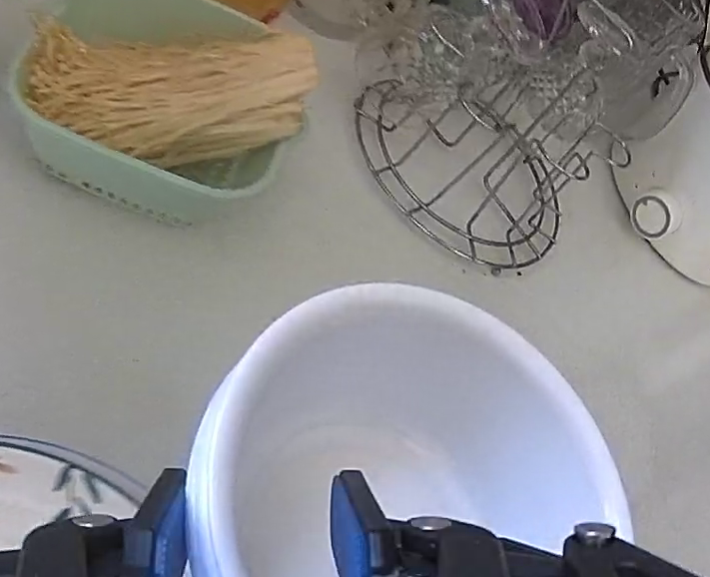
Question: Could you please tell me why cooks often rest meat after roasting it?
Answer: Resting helps the meat keep more of its juices when it is cut.

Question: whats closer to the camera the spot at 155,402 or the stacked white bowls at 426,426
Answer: the stacked white bowls at 426,426

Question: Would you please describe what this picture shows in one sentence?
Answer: A gripper reaches over the rim of white bowls on a pale surface, with a patterned plate, a green basket of dried noodle-like strands, a wire rack and clear glassware nearby.

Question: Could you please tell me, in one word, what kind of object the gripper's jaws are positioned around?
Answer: Bowl

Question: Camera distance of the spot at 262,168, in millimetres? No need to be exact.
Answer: 357 millimeters

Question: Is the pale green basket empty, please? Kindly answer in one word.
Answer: No

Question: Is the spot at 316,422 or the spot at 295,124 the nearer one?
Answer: the spot at 316,422

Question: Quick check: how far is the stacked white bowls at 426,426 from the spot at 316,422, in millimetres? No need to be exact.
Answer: 34 millimeters

